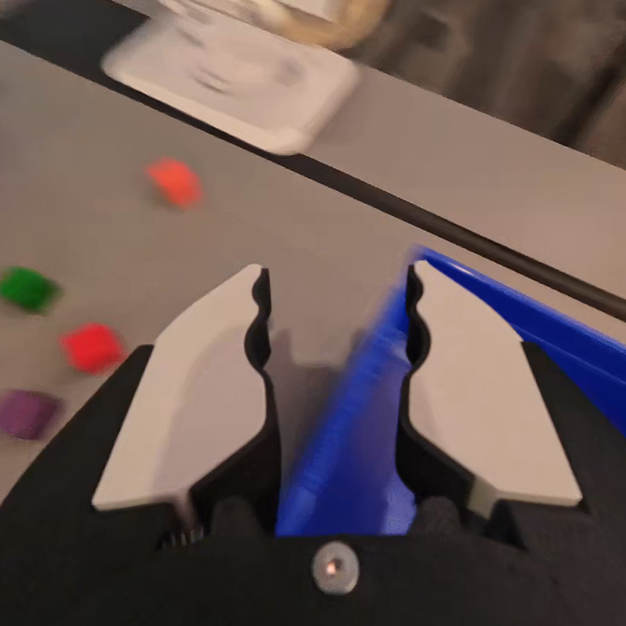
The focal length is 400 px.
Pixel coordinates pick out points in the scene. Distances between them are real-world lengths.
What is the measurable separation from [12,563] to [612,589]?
8.0 centimetres

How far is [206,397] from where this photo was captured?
0.269 ft

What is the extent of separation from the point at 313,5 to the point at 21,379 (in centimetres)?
32.9

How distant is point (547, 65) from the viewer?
5.034 feet

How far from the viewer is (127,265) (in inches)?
13.51

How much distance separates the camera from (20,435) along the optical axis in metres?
0.271

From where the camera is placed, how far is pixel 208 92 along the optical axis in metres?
0.416

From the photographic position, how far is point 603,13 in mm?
1690

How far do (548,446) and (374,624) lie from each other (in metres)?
0.042

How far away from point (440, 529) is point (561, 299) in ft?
1.125

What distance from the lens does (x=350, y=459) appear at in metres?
0.284

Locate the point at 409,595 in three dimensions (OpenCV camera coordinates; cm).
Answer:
(1.2, 3.4, 4.9)

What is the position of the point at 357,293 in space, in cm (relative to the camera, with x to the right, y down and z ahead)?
(3.9, -1.8, 33.5)

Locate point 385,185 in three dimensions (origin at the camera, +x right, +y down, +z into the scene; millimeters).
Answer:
(72, -126, 378)

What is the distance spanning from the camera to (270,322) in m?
0.325

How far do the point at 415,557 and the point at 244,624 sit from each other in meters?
0.022

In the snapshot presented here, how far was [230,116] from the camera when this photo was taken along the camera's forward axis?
40.4 centimetres
